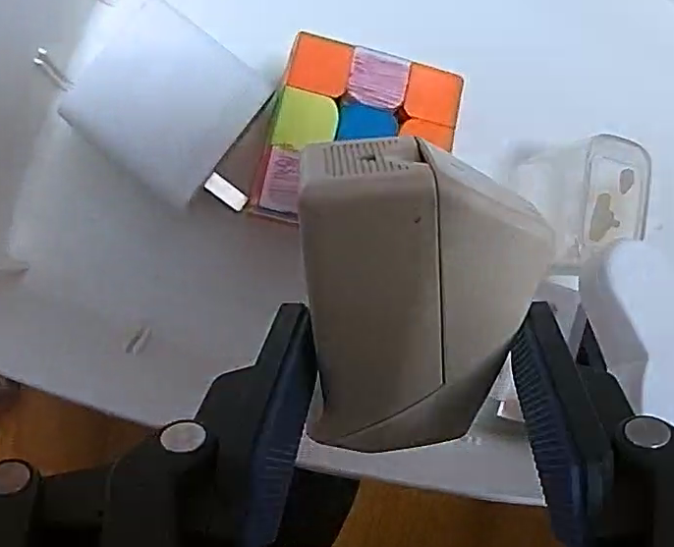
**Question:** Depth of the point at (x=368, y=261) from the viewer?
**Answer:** 10.1cm.

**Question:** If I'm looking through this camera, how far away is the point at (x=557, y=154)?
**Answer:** 20.6cm.

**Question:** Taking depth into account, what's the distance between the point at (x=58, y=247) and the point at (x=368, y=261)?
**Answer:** 14.4cm.

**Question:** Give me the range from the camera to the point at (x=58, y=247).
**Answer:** 20.0cm.

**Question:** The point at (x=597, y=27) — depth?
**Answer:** 24.0cm.

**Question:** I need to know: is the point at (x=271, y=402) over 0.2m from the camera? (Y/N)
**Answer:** N.

